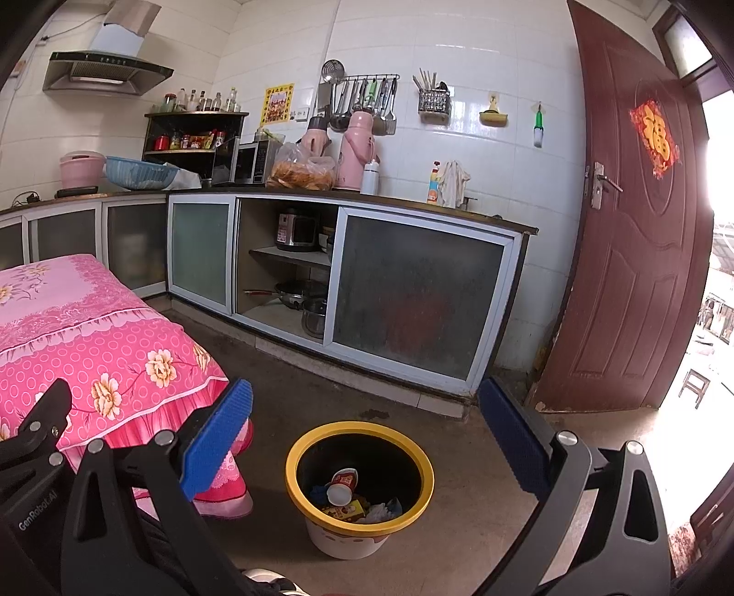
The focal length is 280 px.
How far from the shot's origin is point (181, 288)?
1.405 metres

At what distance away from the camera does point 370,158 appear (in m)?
1.169

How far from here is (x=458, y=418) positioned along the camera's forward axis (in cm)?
100.0

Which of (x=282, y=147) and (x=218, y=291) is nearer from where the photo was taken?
(x=282, y=147)

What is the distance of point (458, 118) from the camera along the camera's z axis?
3.934 ft

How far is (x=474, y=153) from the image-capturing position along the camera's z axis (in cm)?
122.2

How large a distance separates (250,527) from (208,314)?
1.167 metres

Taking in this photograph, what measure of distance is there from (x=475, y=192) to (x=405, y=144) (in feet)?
1.475

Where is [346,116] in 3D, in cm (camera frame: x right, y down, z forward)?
(-11.6, -102.2, 134.6)

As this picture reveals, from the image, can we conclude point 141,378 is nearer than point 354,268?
Yes

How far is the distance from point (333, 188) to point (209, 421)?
4.034ft

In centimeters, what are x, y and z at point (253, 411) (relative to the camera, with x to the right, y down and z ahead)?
(-40.5, 40.4, 89.1)

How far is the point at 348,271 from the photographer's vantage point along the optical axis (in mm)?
1008

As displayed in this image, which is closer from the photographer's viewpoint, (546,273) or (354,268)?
(354,268)

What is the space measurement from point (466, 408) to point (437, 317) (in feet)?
1.270

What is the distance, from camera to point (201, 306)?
1346 mm

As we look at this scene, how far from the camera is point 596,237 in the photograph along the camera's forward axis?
80.0cm
